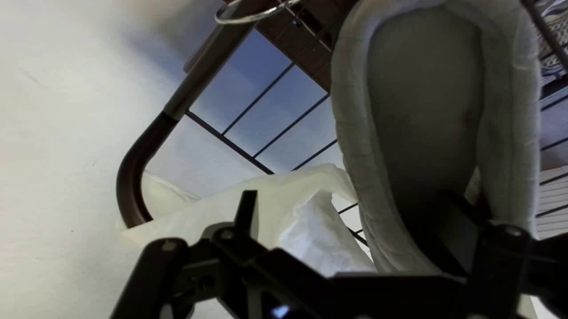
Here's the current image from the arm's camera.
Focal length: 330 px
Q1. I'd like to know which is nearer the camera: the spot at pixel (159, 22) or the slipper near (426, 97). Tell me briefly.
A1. Looks like the slipper near (426, 97).

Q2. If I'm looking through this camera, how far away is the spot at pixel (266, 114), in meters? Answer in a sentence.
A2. It's about 0.708 m away.

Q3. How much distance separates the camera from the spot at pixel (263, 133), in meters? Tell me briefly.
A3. Somewhere near 0.701 m.

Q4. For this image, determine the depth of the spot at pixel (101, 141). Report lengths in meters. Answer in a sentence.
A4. Its depth is about 0.515 m.

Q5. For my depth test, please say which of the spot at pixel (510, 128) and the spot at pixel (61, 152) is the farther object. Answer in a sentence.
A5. My answer is the spot at pixel (61, 152).

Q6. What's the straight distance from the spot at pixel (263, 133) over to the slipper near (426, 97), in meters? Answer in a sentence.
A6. I'd say 0.553 m.

